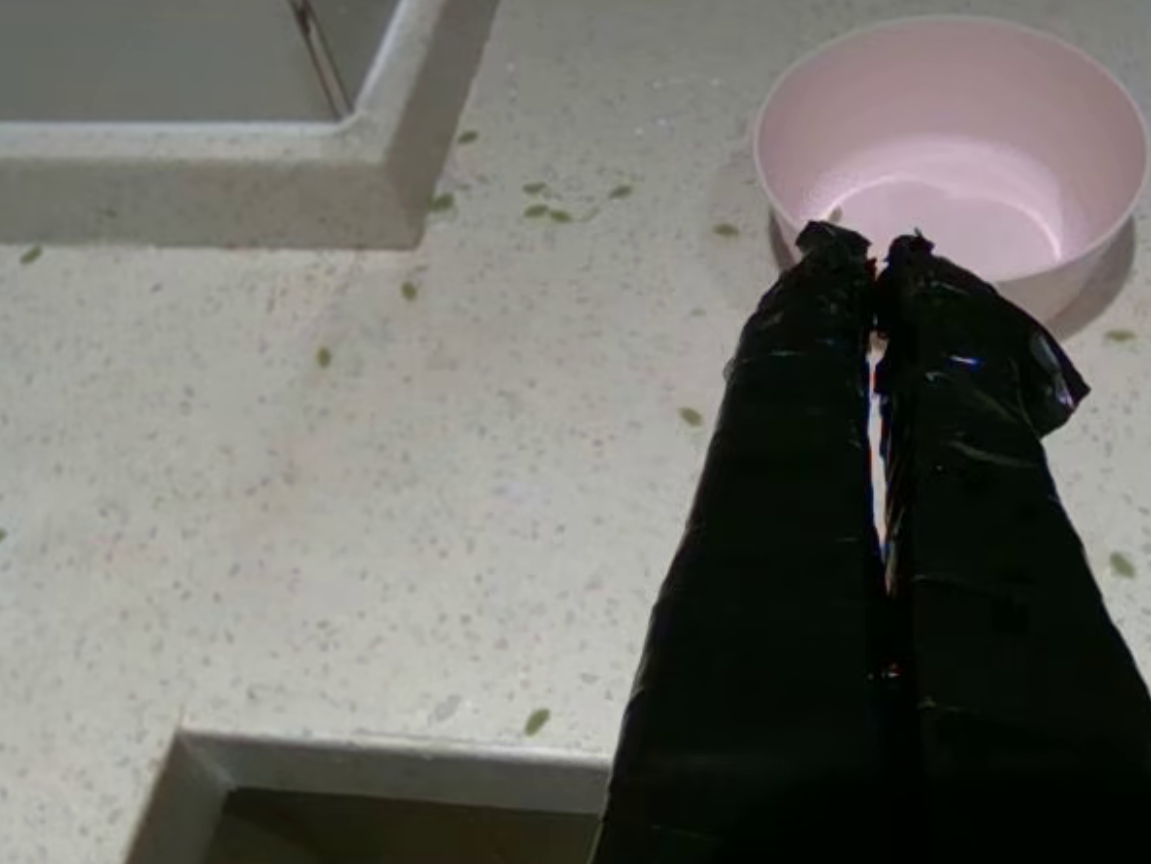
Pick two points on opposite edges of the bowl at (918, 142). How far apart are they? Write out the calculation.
Real size ≈ 11.1 cm
Edges: (764, 99), (1142, 205)
Apparent size = sqrt((1142 - 764)^2 + (205 - 99)^2) = 393 px
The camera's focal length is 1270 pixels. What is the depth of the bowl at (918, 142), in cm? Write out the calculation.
Distance = focal length * real size / apparent size = 1270 * 11.1 / 393 = 35.9 cm
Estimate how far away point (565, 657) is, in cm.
30.3
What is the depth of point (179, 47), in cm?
32.0
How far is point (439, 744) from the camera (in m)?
0.29
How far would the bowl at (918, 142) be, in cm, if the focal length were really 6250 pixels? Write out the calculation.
Distance = focal length * real size / apparent size = 6250 * 11.1 / 393 = 176.5 cm
